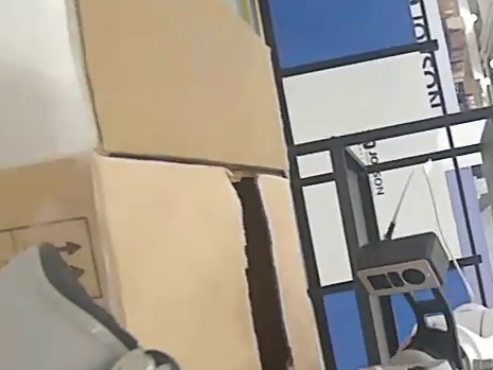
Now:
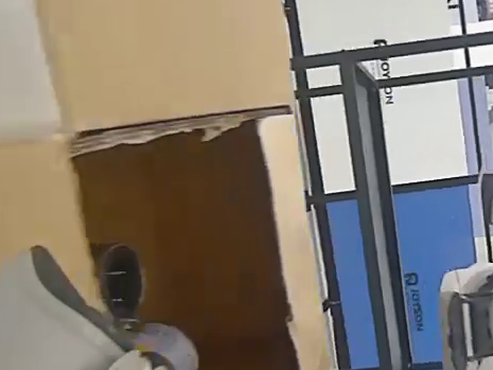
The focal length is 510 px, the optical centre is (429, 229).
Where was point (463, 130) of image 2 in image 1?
[455, 219]
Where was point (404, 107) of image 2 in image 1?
[395, 199]
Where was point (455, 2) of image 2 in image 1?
[437, 101]
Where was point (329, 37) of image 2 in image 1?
[320, 137]
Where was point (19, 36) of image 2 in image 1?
[43, 117]
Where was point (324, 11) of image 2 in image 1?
[314, 114]
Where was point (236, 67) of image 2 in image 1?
[239, 129]
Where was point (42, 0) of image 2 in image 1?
[87, 47]
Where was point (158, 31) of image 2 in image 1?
[174, 87]
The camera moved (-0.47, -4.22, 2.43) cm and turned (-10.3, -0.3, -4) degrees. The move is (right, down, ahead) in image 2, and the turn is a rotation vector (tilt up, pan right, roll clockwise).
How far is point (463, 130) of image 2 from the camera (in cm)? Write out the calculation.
Same point in image 1: (455, 219)
Lens distortion: small
Without the rotation = (455, 219) rotated by (10.3, 0.3, 4) degrees = (462, 128)
Shift in y = 128 − 130 = -2 px, too small to triangulate
Estimated depth ≈ 324.1 cm
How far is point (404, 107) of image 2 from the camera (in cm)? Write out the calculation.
Same point in image 1: (395, 199)
Lens distortion: small
Without the rotation = (395, 199) rotated by (10.3, 0.3, 4) degrees = (402, 103)
Shift in y = 103 − 107 = -4 px, too small to triangulate
Estimated depth ≈ 321.2 cm
